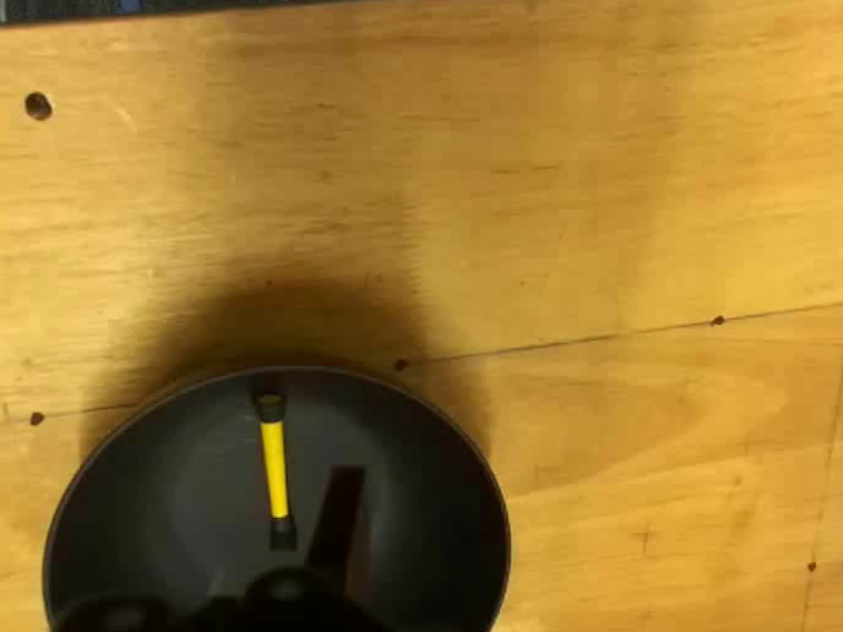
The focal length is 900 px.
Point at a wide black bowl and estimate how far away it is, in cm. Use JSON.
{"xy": [161, 518], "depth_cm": 37.5}
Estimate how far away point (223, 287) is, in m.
0.348
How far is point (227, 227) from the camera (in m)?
0.339
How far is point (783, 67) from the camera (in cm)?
35.7
